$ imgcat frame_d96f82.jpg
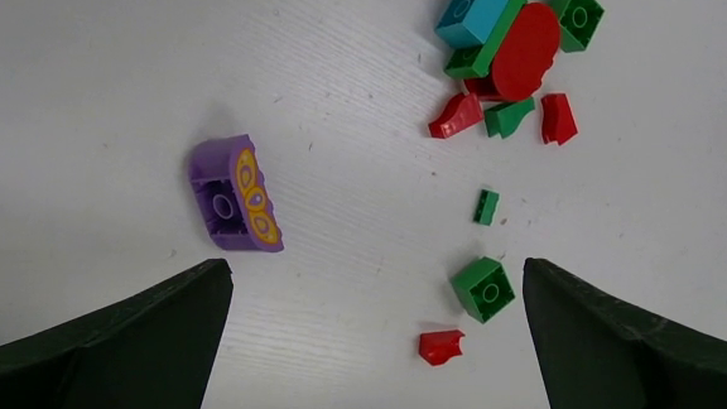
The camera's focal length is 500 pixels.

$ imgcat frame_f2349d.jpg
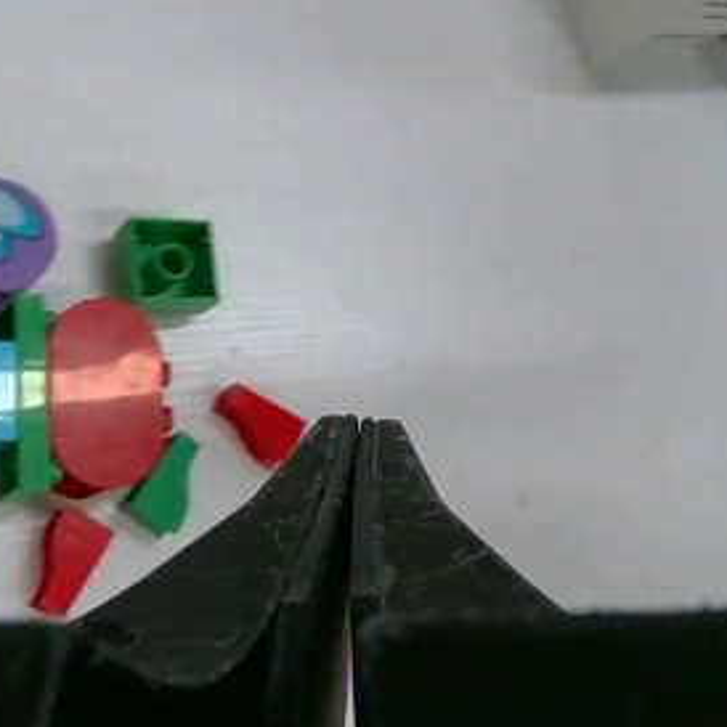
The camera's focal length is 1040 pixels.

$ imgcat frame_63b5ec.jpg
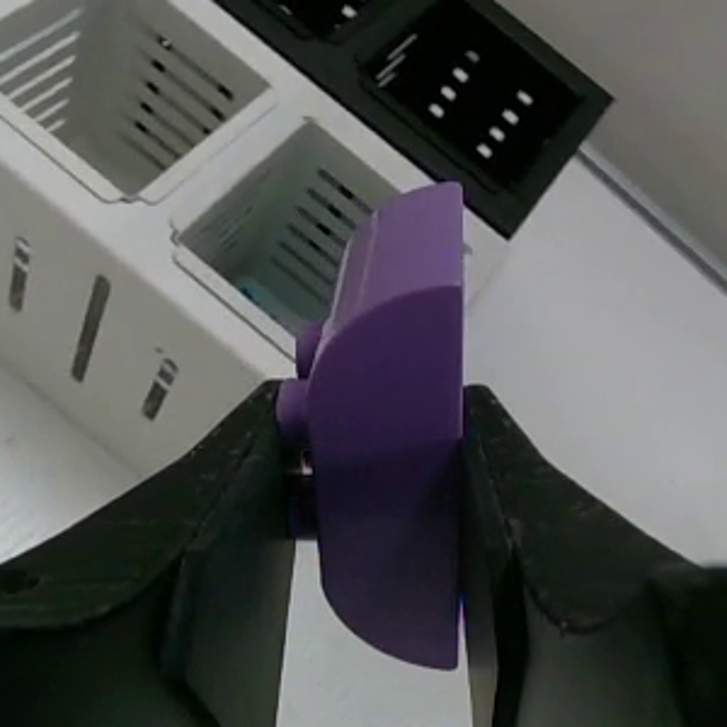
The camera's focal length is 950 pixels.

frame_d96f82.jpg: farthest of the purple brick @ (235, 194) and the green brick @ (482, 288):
green brick
